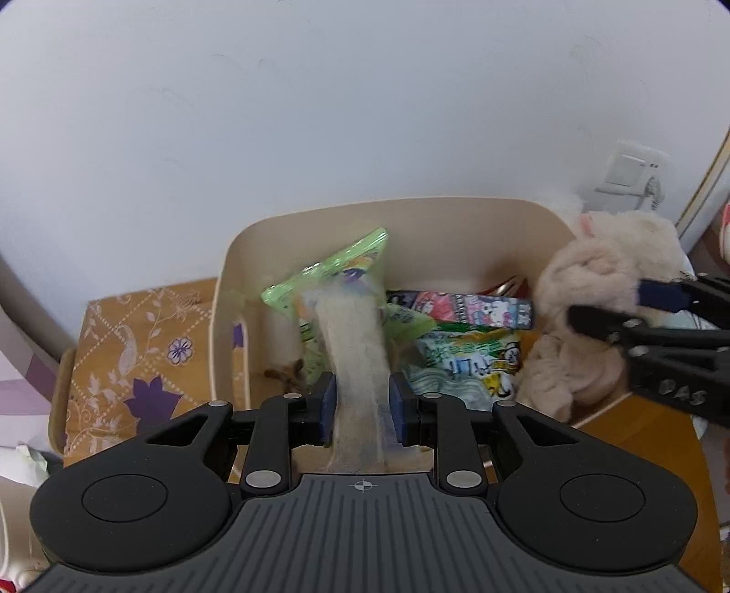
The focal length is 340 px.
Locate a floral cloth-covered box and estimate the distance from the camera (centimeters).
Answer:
[137,361], 30.3 centimeters

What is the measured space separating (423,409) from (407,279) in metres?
0.245

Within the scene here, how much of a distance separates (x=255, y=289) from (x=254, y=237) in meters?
0.050

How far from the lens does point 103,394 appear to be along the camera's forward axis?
276 millimetres

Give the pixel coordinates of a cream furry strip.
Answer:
[354,351]

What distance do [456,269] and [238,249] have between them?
0.205 meters

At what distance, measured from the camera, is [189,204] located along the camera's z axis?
0.281 m

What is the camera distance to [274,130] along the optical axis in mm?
254

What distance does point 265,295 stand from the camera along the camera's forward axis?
296 millimetres

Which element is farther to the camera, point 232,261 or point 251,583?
point 232,261

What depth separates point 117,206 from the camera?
0.849 ft

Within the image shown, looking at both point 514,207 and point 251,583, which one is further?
point 514,207

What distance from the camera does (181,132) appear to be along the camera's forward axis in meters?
0.224

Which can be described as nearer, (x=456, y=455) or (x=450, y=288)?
(x=456, y=455)

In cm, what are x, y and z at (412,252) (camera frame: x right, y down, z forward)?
(4.6, -4.8, 31.3)

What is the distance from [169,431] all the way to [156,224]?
0.934 ft

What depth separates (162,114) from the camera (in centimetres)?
20.8

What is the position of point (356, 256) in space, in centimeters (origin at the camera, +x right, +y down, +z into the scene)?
(-0.6, -4.1, 29.4)

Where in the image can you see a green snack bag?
(338,269)

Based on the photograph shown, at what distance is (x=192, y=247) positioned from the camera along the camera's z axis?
1.053 ft

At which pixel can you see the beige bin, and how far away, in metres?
(320, 224), 0.280 metres
